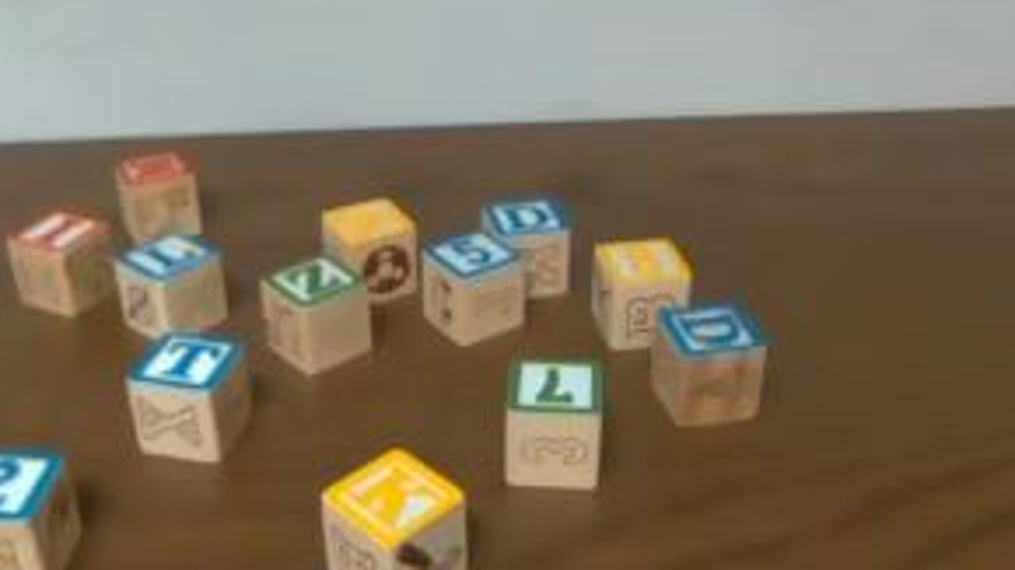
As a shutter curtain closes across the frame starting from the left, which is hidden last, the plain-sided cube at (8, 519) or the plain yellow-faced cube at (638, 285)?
the plain yellow-faced cube
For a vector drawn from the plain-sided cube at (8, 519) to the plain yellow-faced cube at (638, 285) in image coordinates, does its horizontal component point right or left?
right
